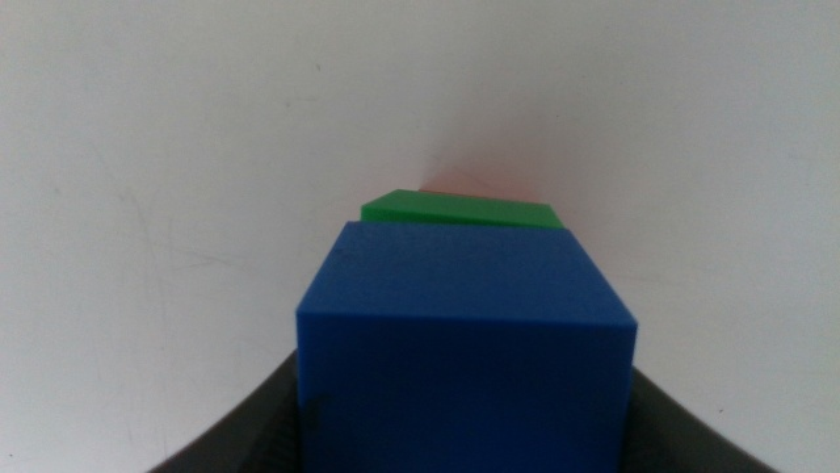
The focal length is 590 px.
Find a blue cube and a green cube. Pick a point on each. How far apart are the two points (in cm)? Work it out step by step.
Blue cube: at (458, 343), depth ≈ 9.3 cm
Green cube: at (458, 208), depth ≈ 21.4 cm
Gap across the image ≈ 2.9 cm
Depth gap = 21.4 − 9.3 = 12.1 cm
Total distance = √(gap across the image² + depth gap²) = √(2.9² + 12.1²) = 12.4 cm
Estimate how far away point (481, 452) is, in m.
0.097
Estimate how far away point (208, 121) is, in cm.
24.5
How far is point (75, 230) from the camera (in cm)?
25.8
